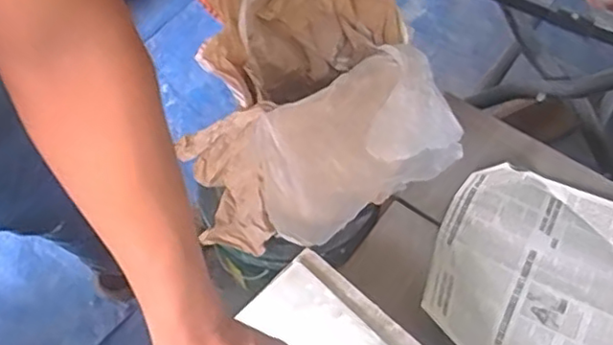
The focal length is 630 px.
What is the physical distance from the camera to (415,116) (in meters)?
0.77

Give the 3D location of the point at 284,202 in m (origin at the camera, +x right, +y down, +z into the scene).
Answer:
(-0.026, 0.036, 0.764)

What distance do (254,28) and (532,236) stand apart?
17.66 inches

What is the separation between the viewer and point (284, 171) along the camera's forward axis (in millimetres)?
748

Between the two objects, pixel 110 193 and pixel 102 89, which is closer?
pixel 102 89

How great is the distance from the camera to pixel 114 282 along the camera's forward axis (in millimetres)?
1231

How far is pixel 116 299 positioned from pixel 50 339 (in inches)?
6.31

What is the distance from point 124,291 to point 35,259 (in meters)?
0.24

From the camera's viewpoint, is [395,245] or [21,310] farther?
[21,310]

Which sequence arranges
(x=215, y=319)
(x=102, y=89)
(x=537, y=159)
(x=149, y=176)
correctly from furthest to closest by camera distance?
1. (x=537, y=159)
2. (x=215, y=319)
3. (x=149, y=176)
4. (x=102, y=89)

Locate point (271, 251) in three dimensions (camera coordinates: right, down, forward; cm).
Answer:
(-5.4, 12.2, 97.7)

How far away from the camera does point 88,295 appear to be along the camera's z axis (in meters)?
1.30

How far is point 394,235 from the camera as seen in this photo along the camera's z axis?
832mm

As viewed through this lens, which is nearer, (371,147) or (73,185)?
(73,185)

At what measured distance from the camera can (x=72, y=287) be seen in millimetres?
1308

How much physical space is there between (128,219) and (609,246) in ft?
2.12

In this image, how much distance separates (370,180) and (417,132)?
0.09 meters

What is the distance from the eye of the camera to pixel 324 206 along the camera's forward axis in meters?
0.76

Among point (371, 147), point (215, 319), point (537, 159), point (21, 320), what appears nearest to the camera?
point (215, 319)

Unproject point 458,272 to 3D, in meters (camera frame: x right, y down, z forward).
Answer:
(0.183, 0.121, 0.764)

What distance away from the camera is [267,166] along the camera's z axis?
2.441 ft

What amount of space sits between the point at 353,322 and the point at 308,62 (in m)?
0.40

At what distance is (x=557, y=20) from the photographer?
0.91 meters
